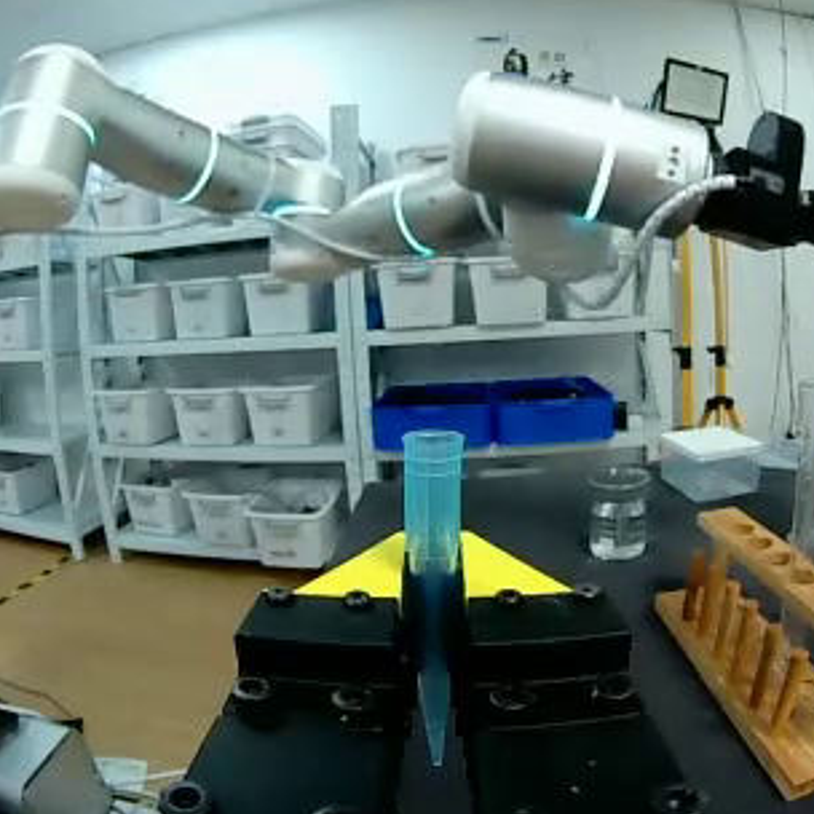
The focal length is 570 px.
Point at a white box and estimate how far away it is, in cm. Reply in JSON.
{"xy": [293, 411], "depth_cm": 201.2}
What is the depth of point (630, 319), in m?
1.918
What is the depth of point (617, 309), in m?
1.917
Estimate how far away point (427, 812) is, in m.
0.215
